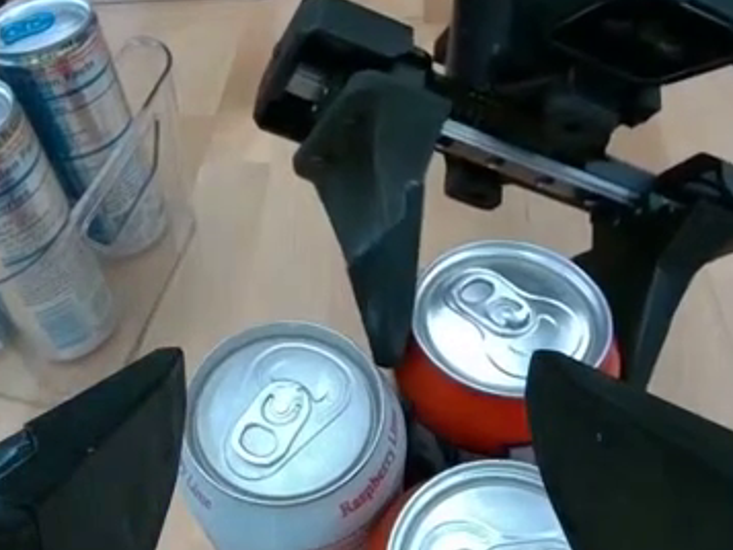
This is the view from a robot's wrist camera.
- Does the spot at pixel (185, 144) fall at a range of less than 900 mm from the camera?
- yes
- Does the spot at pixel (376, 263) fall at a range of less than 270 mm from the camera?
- yes
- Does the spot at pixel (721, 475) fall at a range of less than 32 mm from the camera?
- no
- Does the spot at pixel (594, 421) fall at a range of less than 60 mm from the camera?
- no
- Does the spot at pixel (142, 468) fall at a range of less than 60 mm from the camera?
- no
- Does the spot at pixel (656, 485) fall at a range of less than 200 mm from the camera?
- yes
